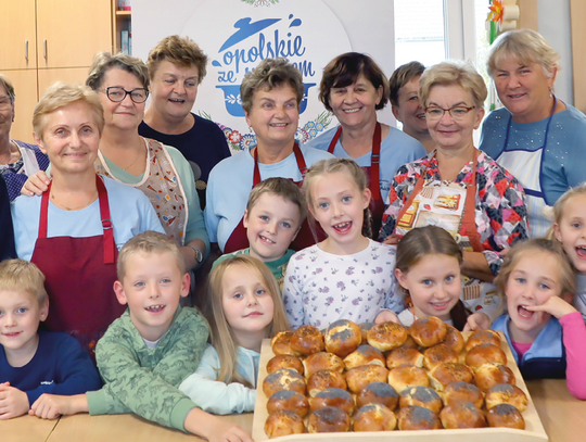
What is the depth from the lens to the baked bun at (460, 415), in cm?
106.0
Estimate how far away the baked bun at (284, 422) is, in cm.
105.3
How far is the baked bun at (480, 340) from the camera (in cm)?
132.8
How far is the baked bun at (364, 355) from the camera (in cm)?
127.6
